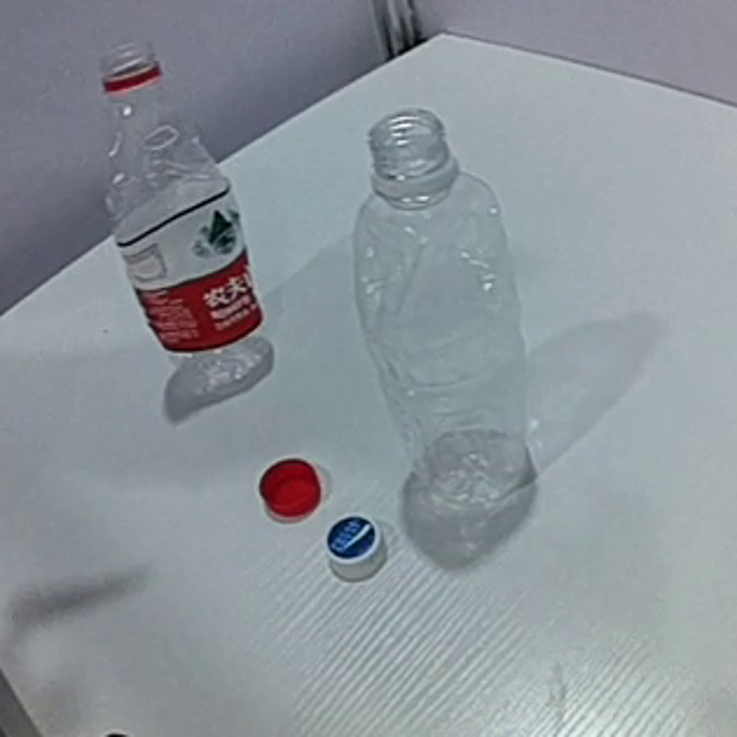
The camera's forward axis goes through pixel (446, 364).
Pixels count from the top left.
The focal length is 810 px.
Identify the label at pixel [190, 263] and give its position relative to the camera as x, y, z in centimeters, using the axes x right, y down, z forward.
Answer:
(-14.7, -5.8, 44.6)
how far is the bottle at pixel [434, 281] from the camera along each axis (x right, y down, z forward)? give three numbers in centimeters.
Answer:
(-0.5, -3.2, 31.2)
